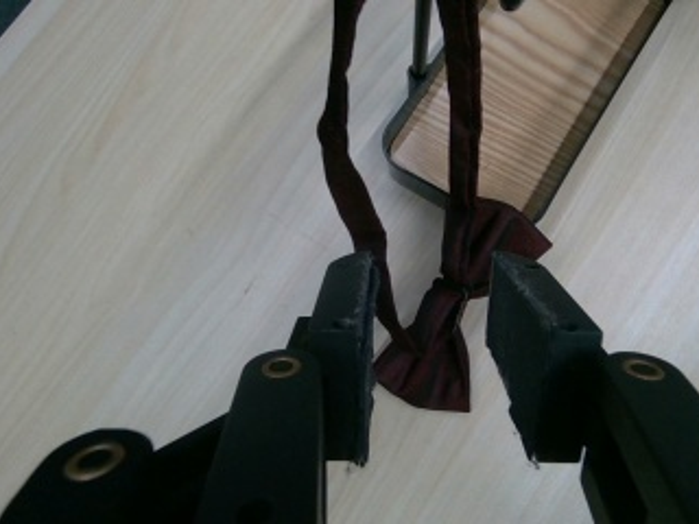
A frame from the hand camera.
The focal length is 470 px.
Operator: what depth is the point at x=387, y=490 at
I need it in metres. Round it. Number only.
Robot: 0.26
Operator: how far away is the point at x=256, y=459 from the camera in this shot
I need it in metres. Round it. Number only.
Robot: 0.05
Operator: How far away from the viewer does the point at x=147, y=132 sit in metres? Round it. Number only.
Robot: 0.32
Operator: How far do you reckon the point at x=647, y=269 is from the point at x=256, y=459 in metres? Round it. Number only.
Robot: 0.28
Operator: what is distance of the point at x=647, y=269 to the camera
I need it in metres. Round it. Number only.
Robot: 0.26
